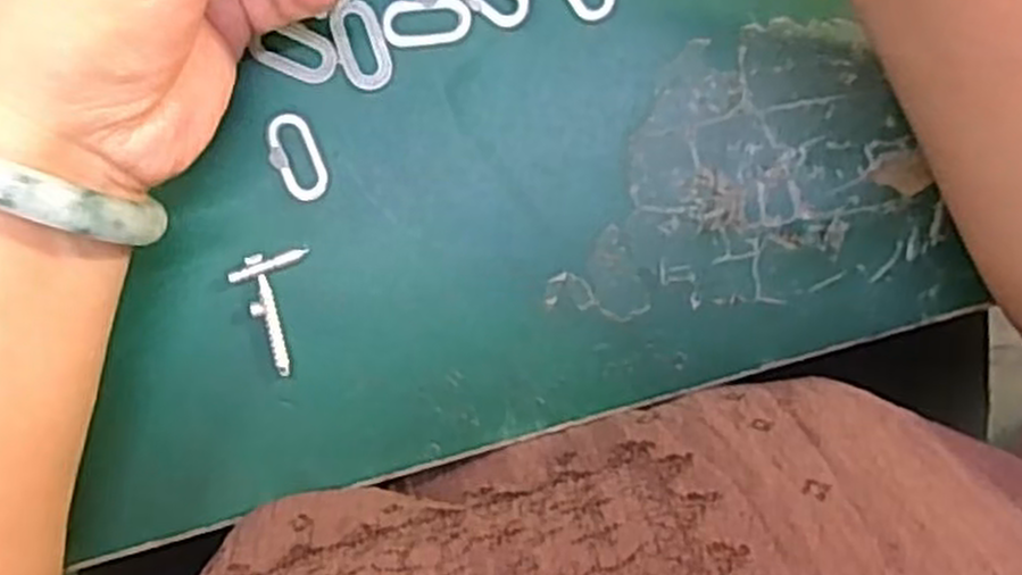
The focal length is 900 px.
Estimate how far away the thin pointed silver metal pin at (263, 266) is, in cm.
27.2
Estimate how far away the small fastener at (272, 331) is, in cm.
27.5
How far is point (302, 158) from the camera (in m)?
0.268
